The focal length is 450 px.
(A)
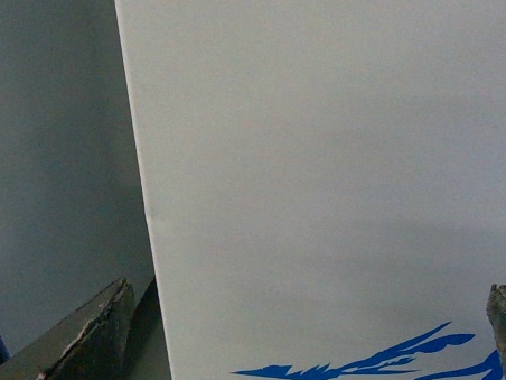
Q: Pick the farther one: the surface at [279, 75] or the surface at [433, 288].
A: The surface at [433, 288]
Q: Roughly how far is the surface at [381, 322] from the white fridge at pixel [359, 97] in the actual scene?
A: 10.2 centimetres
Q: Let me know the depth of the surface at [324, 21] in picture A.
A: 14.3 centimetres
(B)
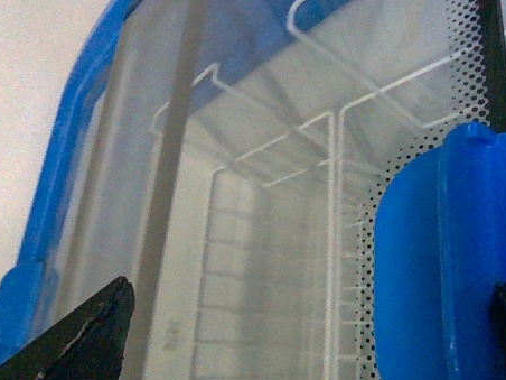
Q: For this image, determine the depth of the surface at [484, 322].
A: 9.1 centimetres
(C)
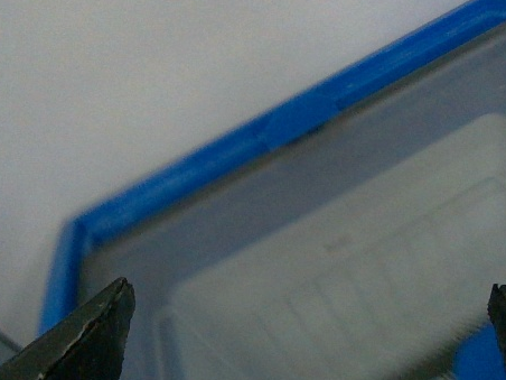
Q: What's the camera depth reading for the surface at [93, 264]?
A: 41.3 centimetres
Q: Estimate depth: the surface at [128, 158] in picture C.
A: 47.2 centimetres
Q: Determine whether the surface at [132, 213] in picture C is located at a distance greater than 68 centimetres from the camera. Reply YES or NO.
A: NO
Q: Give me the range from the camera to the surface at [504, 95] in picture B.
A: 11.4 centimetres
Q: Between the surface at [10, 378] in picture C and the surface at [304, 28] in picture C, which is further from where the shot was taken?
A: The surface at [304, 28] in picture C
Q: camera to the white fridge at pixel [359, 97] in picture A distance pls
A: 15.2 centimetres
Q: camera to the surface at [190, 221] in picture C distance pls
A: 40.2 centimetres
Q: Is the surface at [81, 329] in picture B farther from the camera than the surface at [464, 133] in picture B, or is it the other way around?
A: The surface at [464, 133] in picture B
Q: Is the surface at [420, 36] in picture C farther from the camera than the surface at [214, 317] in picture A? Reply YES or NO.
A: YES
